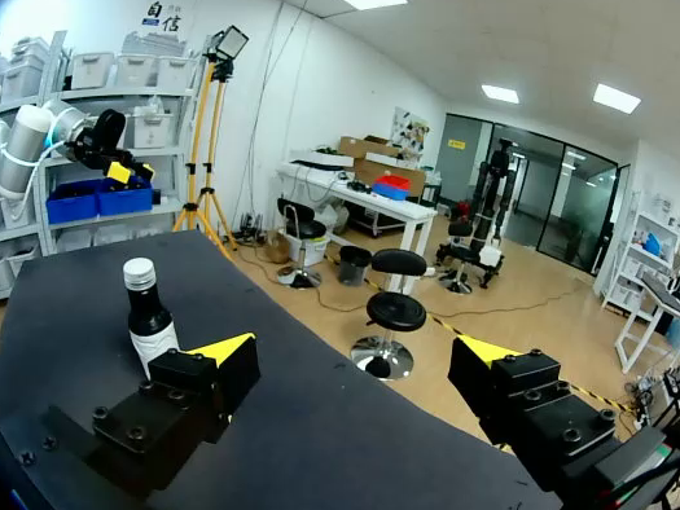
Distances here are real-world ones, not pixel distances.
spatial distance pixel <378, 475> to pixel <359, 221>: 3.14 meters
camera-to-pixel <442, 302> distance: 2.18 meters
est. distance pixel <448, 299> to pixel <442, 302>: 0.10 meters
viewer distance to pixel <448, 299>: 2.23 meters
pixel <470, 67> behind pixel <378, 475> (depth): 2.36 meters
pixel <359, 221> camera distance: 3.33 meters
